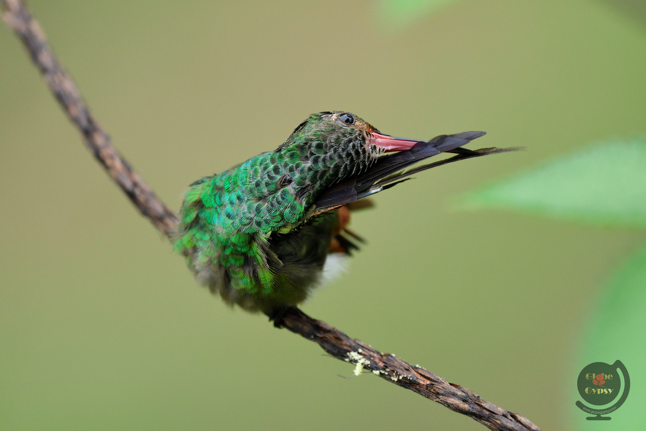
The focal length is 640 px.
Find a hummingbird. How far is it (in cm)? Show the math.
Position in the image: (298, 206)
Opposite edges: (192, 268), (484, 131)
Span in pixels = sqrt((484 - 192)^2 + (268 - 131)^2) = 323 px
True span: about 7.1 cm
Depth = focal length * true span / span in pixels = 640 * 7.1 / 323 = 14.1 cm
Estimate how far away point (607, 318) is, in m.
0.082
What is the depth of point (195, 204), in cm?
15.7
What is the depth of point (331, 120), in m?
0.142
